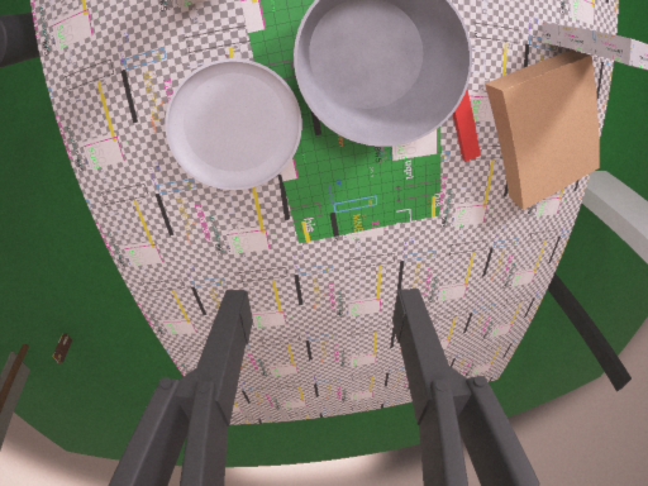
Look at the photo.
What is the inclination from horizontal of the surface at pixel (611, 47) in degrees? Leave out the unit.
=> 90
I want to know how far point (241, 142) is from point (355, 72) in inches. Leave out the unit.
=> 7.3
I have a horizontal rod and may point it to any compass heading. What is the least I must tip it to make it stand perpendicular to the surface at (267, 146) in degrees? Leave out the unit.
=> 90
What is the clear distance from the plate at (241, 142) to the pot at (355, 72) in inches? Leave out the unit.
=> 0.8
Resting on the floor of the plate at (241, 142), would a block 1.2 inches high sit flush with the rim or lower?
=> no
